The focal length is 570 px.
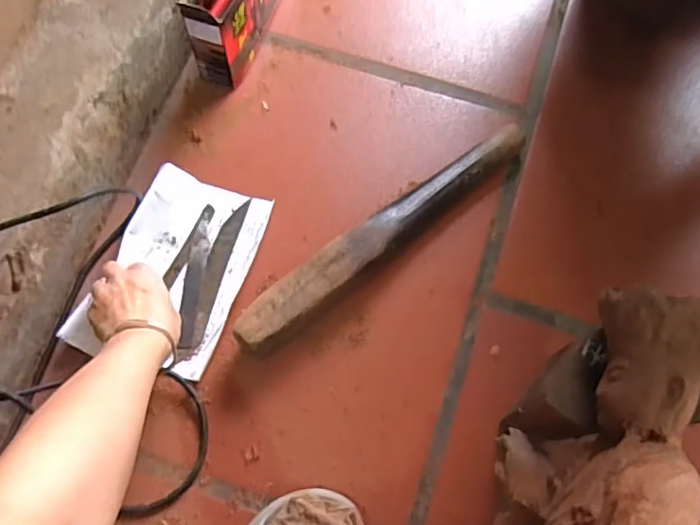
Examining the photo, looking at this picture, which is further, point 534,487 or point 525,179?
point 525,179

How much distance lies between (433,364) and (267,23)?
482 mm

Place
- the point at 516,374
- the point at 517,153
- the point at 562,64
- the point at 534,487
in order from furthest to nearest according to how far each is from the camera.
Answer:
the point at 562,64 → the point at 517,153 → the point at 516,374 → the point at 534,487

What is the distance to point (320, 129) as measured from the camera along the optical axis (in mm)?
696

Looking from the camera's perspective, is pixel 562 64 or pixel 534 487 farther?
pixel 562 64

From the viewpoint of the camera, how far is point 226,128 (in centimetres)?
69.9

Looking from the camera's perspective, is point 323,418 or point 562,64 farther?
point 562,64

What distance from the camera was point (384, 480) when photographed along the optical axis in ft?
1.76

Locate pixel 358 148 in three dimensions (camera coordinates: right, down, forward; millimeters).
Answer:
(10, -136, 685)

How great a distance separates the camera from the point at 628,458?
36.3 cm

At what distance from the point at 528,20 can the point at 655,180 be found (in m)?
0.27

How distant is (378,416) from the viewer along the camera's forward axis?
56.0 cm

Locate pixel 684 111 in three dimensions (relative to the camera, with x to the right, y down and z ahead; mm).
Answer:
(418, -189, 713)

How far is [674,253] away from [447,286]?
263mm

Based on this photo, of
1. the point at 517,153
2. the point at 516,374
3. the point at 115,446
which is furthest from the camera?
the point at 517,153

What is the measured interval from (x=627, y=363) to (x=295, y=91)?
1.659ft

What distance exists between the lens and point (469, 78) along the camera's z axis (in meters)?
0.73

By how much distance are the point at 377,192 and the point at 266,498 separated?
0.34 meters

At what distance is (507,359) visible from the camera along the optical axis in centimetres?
58.5

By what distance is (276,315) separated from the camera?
549 mm

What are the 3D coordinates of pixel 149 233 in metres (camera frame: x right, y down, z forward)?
(-0.213, -0.031, 0.617)

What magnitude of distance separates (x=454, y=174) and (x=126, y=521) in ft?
1.55

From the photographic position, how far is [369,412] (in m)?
0.56
